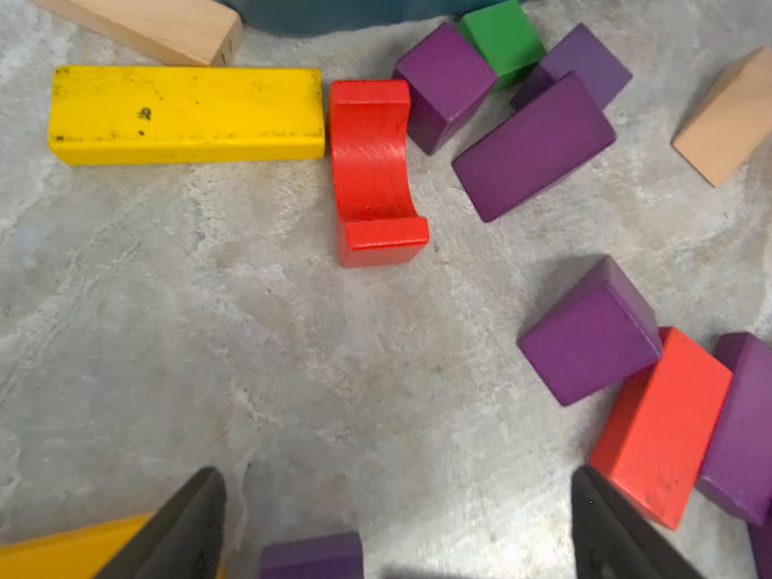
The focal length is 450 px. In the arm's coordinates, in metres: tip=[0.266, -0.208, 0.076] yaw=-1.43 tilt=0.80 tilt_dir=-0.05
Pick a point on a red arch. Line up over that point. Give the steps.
Red arch: at (371, 164)
Spot straight below the gripper: (366, 443)
Offset right in the picture ≈ -0.001 m
Offset up in the picture ≈ 0.090 m
Picture right, in the arm's axes = (cos(yaw), sin(yaw)) = (cos(-1.43), sin(-1.43)) = (0.140, -0.990)
Picture up, in the arm's axes = (-sin(yaw), cos(yaw)) = (0.990, 0.140)
Move = offset right · picture right + offset up · picture up = -0.001 · (0.140, -0.990) + 0.090 · (0.990, 0.140) = (0.089, 0.014) m
Target = tip + move = (0.266, -0.208) + (0.089, 0.014) = (0.355, -0.194) m
Length of the move = √(0.089² + 0.014²) = 0.090 m
Lined up before moving (within 0.02 m)? 0.090 ≥ 0.02, so no
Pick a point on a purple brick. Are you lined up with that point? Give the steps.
Purple brick: at (311, 578)
Spot straight below the gripper: (366, 443)
Offset right in the picture ≈ -0.017 m
Offset up in the picture ≈ -0.031 m
Picture right, in the arm's axes = (cos(yaw), sin(yaw)) = (cos(-1.43), sin(-1.43)) = (0.140, -0.990)
Picture up, in the arm's axes = (-sin(yaw), cos(yaw)) = (0.990, 0.140)
Move = offset right · picture right + offset up · picture up = -0.017 · (0.140, -0.990) + (-0.031) · (0.990, 0.140) = (-0.033, 0.012) m
Target = tip + move = (0.266, -0.208) + (-0.033, 0.012) = (0.233, -0.196) m
Length of the move = √((-0.033)² + 0.012²) = 0.035 m
Lined up (within 0.02 m)? 0.035 ≥ 0.02, so no
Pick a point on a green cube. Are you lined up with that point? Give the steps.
Green cube: at (500, 36)
Spot straight below the gripper: (366, 443)
Offset right in the picture ≈ 0.052 m
Offset up in the picture ≈ 0.149 m
Picture right, in the arm's axes = (cos(yaw), sin(yaw)) = (cos(-1.43), sin(-1.43)) = (0.140, -0.990)
Picture up, in the arm's axes = (-sin(yaw), cos(yaw)) = (0.990, 0.140)
Move = offset right · picture right + offset up · picture up = 0.052 · (0.140, -0.990) + 0.149 · (0.990, 0.140) = (0.155, -0.031) m
Target = tip + move = (0.266, -0.208) + (0.155, -0.031) = (0.421, -0.239) m
Length of the move = √(0.155² + (-0.031)²) = 0.158 m
Lined up (within 0.02 m)? 0.158 ≥ 0.02, so no
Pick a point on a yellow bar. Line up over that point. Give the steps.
Yellow bar: at (183, 115)
Spot straight below the gripper: (366, 443)
Offset right in the picture ≈ -0.067 m
Offset up in the picture ≈ 0.101 m
Picture right, in the arm's axes = (cos(yaw), sin(yaw)) = (cos(-1.43), sin(-1.43)) = (0.140, -0.990)
Picture up, in the arm's axes = (-sin(yaw), cos(yaw)) = (0.990, 0.140)
Move = offset right · picture right + offset up · picture up = -0.067 · (0.140, -0.990) + 0.101 · (0.990, 0.140) = (0.091, 0.080) m
Target = tip + move = (0.266, -0.208) + (0.091, 0.080) = (0.357, -0.128) m
Length of the move = √(0.091² + 0.080²) = 0.121 m
Lined up before moving (within 0.02 m)? 0.121 ≥ 0.02, so no
